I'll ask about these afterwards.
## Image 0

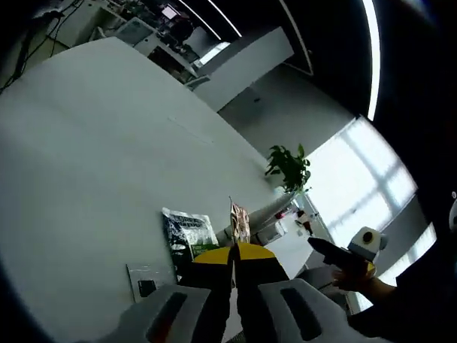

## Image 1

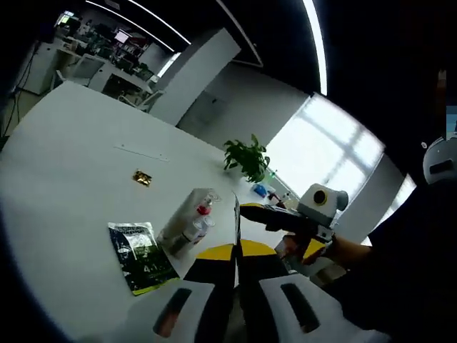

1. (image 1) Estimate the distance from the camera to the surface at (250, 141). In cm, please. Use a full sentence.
The surface at (250, 141) is at a depth of 282.3 cm.
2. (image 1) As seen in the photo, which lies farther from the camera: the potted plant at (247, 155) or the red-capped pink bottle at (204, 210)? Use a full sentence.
Between the potted plant at (247, 155) and the red-capped pink bottle at (204, 210), the object deeper in the scene is the potted plant.
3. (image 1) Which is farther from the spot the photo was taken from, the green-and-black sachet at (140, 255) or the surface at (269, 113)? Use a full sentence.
In terms of distance to the camera, between the green-and-black sachet at (140, 255) and the surface at (269, 113) the larger belongs to the surface at (269, 113).
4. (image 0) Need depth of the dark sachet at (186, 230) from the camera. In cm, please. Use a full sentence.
The camera is separated from the dark sachet at (186, 230) by 25.2 cm.
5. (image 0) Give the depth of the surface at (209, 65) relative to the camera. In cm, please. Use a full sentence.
The camera's distance to the surface at (209, 65) comes out to 261.6 cm.
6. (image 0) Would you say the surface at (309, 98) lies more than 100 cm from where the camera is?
Yes
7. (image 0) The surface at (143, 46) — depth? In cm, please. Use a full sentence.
Seen from the camera, the surface at (143, 46) lies at a depth of 131.7 cm.
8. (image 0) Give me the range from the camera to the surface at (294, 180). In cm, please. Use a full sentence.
The depth of the surface at (294, 180) is 102.2 cm.
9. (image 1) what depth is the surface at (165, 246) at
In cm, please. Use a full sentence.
Measured from the camera, the surface at (165, 246) is 30.0 cm away.
